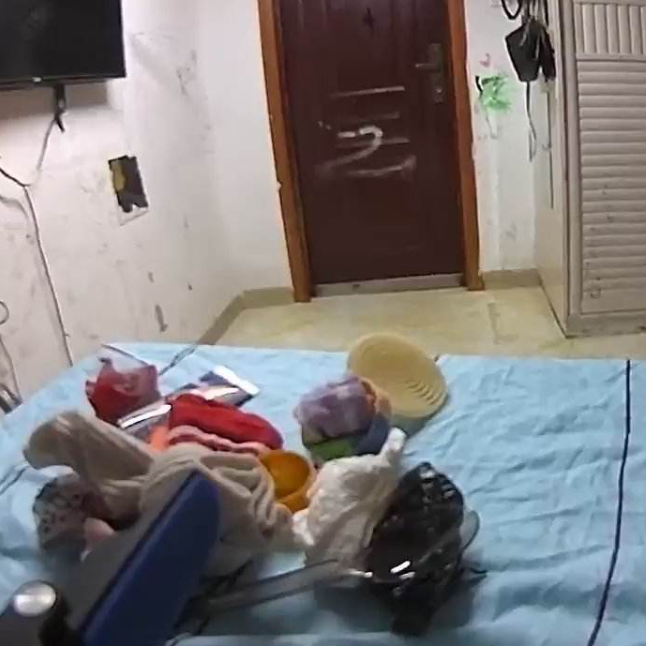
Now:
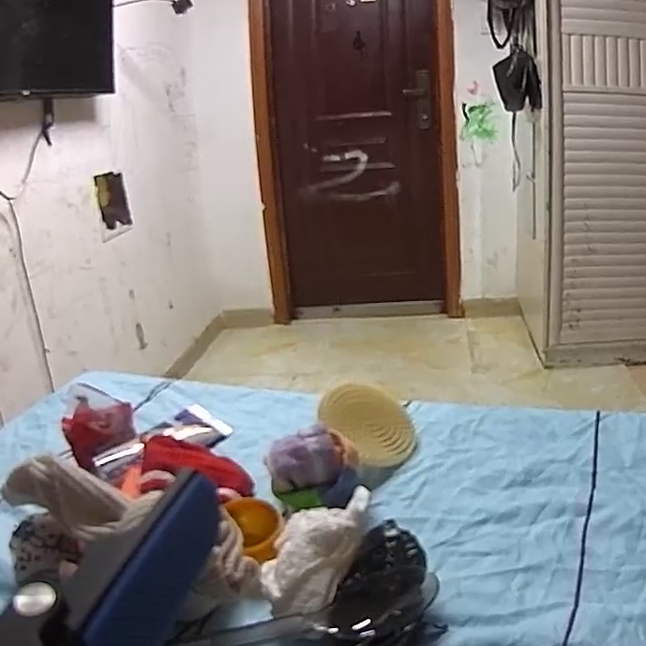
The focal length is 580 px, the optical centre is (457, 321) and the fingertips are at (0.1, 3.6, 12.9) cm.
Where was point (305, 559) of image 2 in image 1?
[339, 503]
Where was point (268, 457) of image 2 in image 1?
[298, 408]
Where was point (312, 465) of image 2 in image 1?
[343, 414]
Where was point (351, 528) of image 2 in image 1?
[386, 469]
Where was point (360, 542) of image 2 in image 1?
[396, 485]
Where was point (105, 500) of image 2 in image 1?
[132, 453]
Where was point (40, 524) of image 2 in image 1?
[64, 485]
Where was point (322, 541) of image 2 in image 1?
[356, 484]
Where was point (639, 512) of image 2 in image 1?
out of view
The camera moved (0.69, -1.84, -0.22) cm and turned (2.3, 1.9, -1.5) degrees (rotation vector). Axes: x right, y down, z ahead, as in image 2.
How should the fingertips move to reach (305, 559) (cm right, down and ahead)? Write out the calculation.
Same point in image 1: (339, 503)
Lens distortion: too large to triangulate
Depth by eye ≈ 23.1 cm
Right of the camera ≈ -6.7 cm
Down from the camera ≈ 10.4 cm
From the fingertips = (right, down, depth) - fingertips = (-6.7, 10.4, 23.1) - (0.1, 3.6, 12.9) = (-6.8, 6.8, 10.2) cm
Would the fingertips close on that exact spot? no
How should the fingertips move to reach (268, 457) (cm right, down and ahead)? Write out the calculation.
Same point in image 1: (298, 408)
Lens distortion: too large to triangulate
Depth by eye ≈ 30.5 cm
Right of the camera ≈ -10.6 cm
Down from the camera ≈ 7.6 cm
From the fingertips = (right, down, depth) - fingertips = (-10.6, 7.6, 30.5) - (0.1, 3.6, 12.9) = (-10.7, 4.0, 17.6) cm
Would the fingertips close on that exact spot? no
